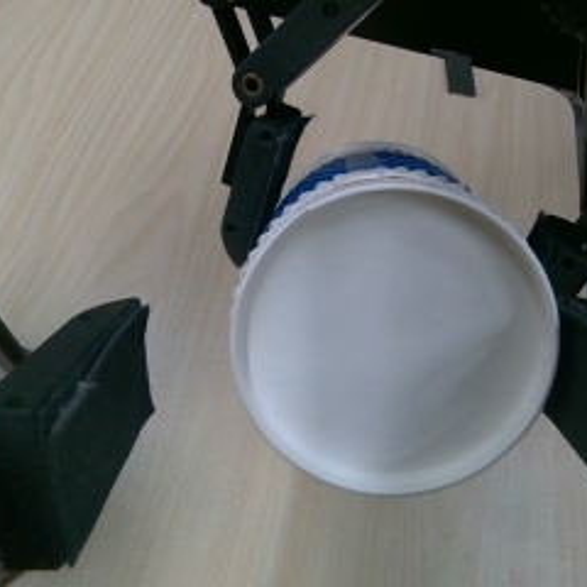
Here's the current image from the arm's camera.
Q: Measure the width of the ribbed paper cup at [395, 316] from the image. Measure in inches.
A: 2.1 inches
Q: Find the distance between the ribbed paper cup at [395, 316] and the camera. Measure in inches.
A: 3.3 inches
